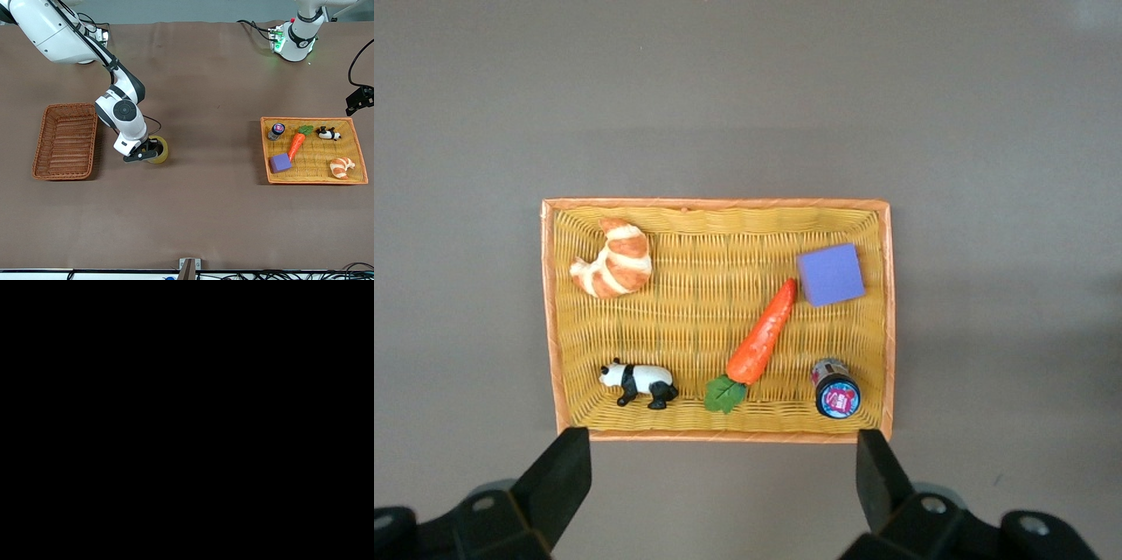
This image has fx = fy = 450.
> Compute the lateral displacement of the tray @ 550,316 from the center of the fingertips. No need to be exact.
0.22 m to the left, more or less.
> What is the remaining forward travel for the fingers to reach the tray @ 550,316? No need to be exact.
0.35 m or so.
